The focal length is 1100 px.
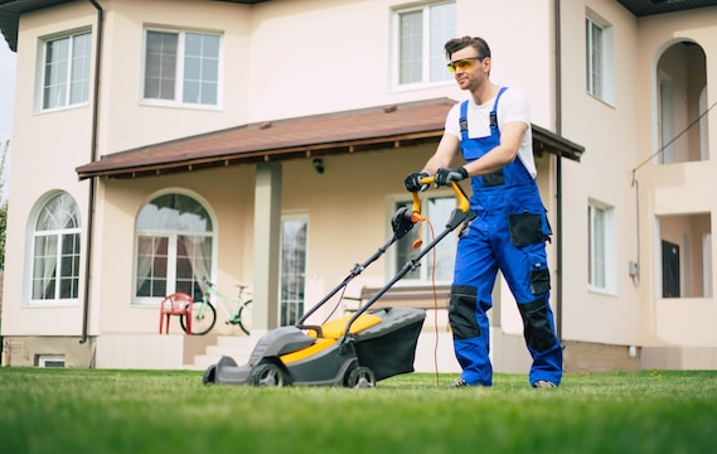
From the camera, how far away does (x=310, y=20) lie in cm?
1813

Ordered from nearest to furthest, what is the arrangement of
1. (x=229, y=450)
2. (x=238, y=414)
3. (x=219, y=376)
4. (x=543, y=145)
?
1. (x=229, y=450)
2. (x=238, y=414)
3. (x=219, y=376)
4. (x=543, y=145)

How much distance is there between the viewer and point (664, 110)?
2054 centimetres

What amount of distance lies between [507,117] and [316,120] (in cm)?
1099

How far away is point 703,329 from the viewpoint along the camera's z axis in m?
18.1

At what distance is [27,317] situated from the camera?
18.6m

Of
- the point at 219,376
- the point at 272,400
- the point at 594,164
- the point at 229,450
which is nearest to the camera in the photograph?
the point at 229,450

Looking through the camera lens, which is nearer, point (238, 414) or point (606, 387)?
point (238, 414)

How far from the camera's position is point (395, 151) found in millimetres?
16976

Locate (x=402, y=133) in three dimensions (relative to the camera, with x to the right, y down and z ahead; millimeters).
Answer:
(568, -1210, 14155)

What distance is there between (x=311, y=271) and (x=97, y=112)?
443 centimetres

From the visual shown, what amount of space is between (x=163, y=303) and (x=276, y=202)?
2670 mm

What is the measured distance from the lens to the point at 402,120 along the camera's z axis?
50.0 feet

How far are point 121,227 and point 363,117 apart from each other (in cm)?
441

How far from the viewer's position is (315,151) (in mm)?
15244

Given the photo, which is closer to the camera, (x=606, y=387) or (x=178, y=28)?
(x=606, y=387)

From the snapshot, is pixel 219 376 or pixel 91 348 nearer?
pixel 219 376

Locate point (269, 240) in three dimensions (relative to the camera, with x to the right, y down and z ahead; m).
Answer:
(-1.31, 0.19, 16.08)

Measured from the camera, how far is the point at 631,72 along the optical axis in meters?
18.8

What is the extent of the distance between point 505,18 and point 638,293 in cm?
532

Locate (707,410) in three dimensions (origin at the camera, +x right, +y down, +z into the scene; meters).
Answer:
(1.26, 0.66, 3.98)

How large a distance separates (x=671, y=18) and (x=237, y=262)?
27.8 feet

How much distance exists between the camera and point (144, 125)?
18261 millimetres
